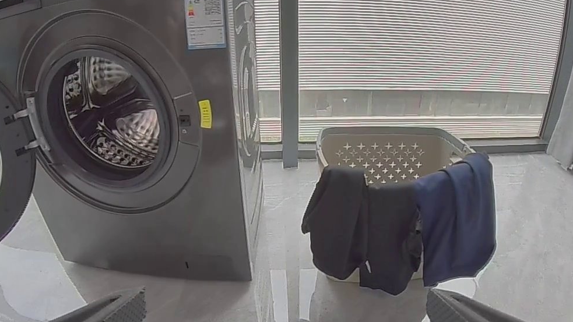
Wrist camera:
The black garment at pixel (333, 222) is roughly 0.14 metres across.
